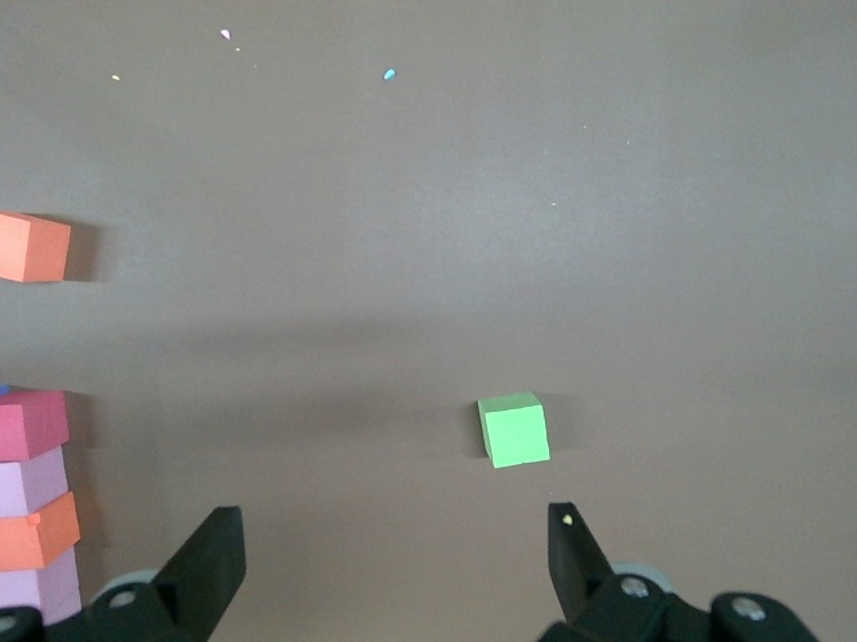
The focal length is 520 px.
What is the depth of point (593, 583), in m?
0.11
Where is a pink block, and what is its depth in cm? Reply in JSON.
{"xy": [34, 424], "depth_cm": 53.8}
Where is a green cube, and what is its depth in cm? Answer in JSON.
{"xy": [513, 417], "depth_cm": 52.8}
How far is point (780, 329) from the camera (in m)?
0.58
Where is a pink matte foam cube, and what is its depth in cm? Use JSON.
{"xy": [43, 589], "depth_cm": 55.5}
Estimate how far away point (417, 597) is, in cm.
61.2
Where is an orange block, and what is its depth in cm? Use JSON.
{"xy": [34, 244], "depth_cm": 51.3}
